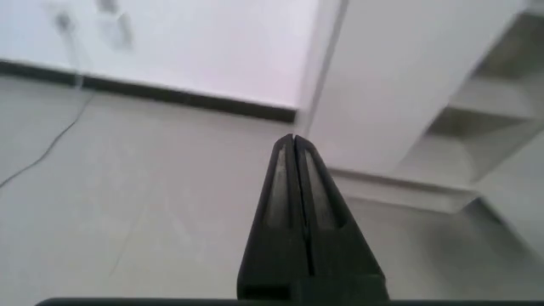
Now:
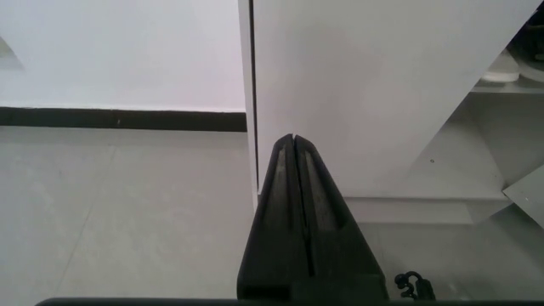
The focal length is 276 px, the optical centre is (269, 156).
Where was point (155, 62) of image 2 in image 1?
[233, 59]
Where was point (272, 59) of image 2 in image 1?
[340, 68]
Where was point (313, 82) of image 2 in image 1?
[359, 84]
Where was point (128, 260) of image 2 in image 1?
[194, 200]
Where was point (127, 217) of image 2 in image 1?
[193, 170]
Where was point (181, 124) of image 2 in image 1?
[236, 108]
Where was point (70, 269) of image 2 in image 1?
[152, 200]
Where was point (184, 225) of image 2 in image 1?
[235, 182]
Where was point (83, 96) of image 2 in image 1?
[169, 76]
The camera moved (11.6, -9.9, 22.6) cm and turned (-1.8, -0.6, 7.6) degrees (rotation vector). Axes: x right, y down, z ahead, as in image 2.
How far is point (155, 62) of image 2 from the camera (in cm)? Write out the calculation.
Same point in image 1: (233, 59)
Lens distortion: small
Without the rotation = (233, 59) rotated by (1.8, 0.6, -7.6) degrees = (222, 55)
Parallax in x = 222 - 155 = 67 px
Pixels from centre = 222 - 269 = -47 px
Depth = (focal length * move right - pixels from centre * move ahead) / parallax = (276 * 11.6 - (-47) * 22.6) / 67 = (3201.6 - (-1062.2)) / 67 = 4263.8 / 67 = 63.6 cm
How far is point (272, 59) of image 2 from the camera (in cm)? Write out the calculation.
Same point in image 1: (340, 68)
Lens distortion: small
Without the rotation = (340, 68) rotated by (1.8, 0.6, -7.6) degrees = (331, 49)
Parallax in x = 331 - 272 = 59 px
Pixels from centre = 331 - 269 = 62 px
Depth = (focal length * move right - pixels from centre * move ahead) / parallax = (276 * 11.6 - 62 * 22.6) / 59 = (3201.6 - 1401.2) / 59 = 1800.4 / 59 = 30.5 cm
